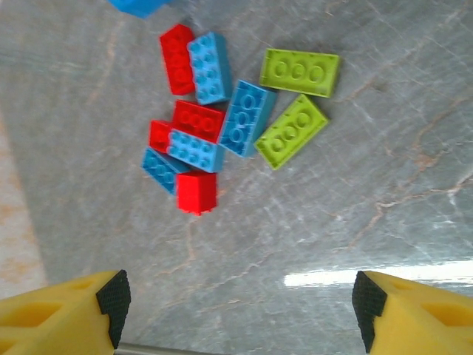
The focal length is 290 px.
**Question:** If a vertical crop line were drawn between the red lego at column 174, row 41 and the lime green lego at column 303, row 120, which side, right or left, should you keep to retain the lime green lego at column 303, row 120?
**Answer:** right

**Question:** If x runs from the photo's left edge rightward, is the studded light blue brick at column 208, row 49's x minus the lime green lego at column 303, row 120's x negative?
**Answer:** yes

